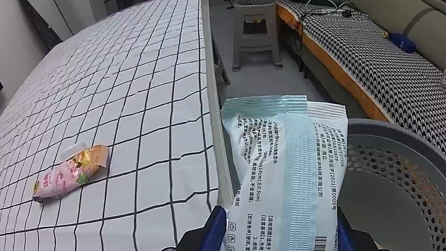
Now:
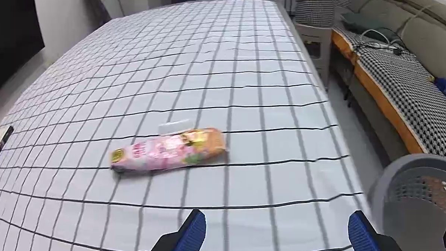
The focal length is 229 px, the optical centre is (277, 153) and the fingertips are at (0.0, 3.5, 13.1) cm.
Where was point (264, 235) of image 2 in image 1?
[128, 242]
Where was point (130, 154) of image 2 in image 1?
[42, 185]
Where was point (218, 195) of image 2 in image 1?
[100, 208]
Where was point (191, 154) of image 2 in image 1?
[81, 174]
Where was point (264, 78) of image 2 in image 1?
[156, 78]
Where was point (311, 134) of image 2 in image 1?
[181, 129]
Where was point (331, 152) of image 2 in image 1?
[198, 145]
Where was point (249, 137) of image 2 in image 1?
[128, 145]
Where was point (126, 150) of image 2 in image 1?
[40, 182]
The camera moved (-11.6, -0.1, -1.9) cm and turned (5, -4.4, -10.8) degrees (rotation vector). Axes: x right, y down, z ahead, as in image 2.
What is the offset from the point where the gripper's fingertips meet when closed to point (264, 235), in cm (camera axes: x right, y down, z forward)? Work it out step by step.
Same point in image 1: (128, 242)
Lens distortion: too large to triangulate
Estimated depth: about 17.4 cm
Right of the camera: about -1.0 cm
Down from the camera: about 6.5 cm
From the fingertips = (right, down, depth) - fingertips = (-1.0, 6.5, 17.4) - (0.0, 3.5, 13.1) = (-1.0, 3.0, 4.3) cm
Between the fingers? no
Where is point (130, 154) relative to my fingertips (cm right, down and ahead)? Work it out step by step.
Same point in image 1: (42, 185)
Lens distortion: too large to triangulate
Estimated depth: about 18.8 cm
Right of the camera: about -14.2 cm
Down from the camera: about 0.1 cm
From the fingertips = (right, down, depth) - fingertips = (-14.2, 0.1, 18.8) - (0.0, 3.5, 13.1) = (-14.2, -3.4, 5.7) cm
Between the fingers? no
